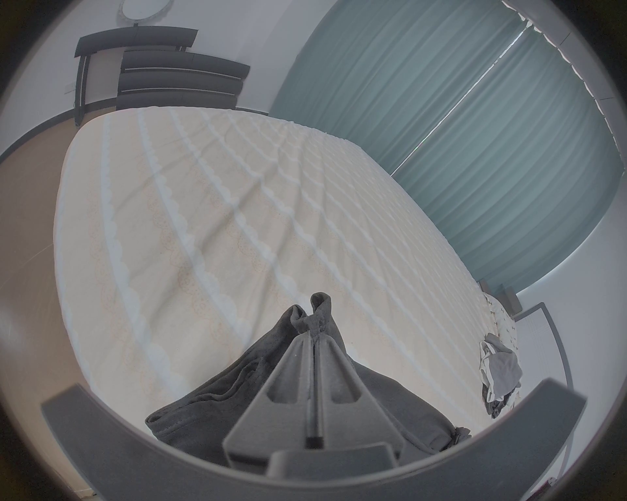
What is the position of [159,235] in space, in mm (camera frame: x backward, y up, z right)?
(-140, 16, -161)

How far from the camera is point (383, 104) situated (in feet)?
3.641

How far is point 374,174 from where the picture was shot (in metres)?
0.784

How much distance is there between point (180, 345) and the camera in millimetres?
105

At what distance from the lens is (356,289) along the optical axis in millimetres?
253

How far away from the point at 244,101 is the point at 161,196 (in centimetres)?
206.1

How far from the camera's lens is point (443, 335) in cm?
31.8

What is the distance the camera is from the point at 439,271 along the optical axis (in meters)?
0.539

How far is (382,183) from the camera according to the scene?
0.775 meters

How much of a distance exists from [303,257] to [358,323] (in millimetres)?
119

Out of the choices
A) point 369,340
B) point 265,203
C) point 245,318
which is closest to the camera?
point 245,318

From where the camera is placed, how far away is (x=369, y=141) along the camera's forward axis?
1338 mm

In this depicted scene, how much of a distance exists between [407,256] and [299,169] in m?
0.362

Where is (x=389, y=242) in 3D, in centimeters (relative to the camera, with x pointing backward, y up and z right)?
(-41.0, 2.1, 19.4)

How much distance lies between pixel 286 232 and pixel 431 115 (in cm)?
161.1

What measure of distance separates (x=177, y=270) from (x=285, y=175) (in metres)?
0.265

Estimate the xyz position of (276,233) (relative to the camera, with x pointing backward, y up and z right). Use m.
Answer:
(-0.231, 0.024, -0.050)

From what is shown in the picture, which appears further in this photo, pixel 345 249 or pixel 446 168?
pixel 446 168

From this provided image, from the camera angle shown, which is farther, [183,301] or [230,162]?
[230,162]

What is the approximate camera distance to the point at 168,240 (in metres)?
0.144

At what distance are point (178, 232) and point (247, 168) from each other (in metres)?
0.182

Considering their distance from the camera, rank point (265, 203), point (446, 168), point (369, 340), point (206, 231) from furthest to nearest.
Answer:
point (446, 168), point (265, 203), point (369, 340), point (206, 231)

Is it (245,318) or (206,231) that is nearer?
(245,318)
